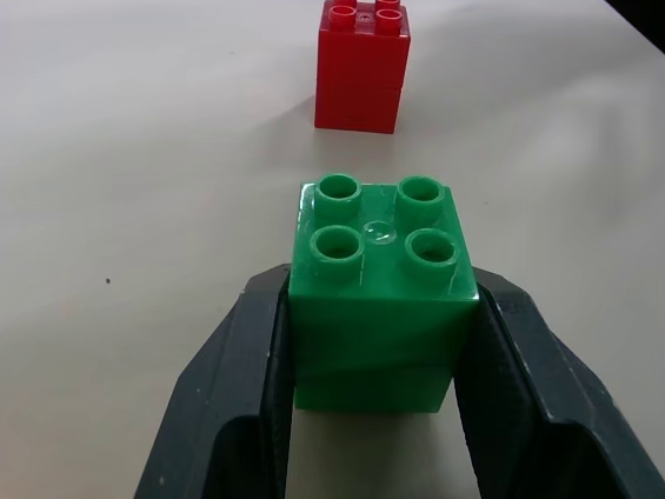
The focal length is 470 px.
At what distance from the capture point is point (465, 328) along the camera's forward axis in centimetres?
8.0

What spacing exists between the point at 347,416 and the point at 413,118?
0.152m

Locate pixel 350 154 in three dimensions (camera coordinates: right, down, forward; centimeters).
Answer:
(0.7, -3.9, 18.9)

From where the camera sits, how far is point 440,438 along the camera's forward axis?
0.318 ft

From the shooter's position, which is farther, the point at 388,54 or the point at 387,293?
the point at 388,54

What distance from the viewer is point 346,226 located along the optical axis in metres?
0.090

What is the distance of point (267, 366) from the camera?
6.4cm

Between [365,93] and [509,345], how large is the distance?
14.4 centimetres

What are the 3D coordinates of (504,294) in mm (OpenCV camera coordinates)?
(28, 8, 77)

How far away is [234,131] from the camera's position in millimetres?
198

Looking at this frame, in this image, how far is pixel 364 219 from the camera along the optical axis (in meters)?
0.092

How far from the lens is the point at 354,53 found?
179mm

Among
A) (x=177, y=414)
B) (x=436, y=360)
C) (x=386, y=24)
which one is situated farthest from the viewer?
(x=386, y=24)

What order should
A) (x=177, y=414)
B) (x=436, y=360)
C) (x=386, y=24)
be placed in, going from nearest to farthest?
(x=177, y=414)
(x=436, y=360)
(x=386, y=24)

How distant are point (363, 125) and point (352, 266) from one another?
0.135m

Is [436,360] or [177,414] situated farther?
[436,360]

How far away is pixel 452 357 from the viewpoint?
0.086 metres

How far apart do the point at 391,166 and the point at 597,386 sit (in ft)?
0.441

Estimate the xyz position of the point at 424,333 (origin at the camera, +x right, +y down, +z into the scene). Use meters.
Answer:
(0.016, 0.015, 0.081)

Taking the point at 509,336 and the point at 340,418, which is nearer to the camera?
the point at 509,336

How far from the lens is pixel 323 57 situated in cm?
18.0

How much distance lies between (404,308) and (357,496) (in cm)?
4.0
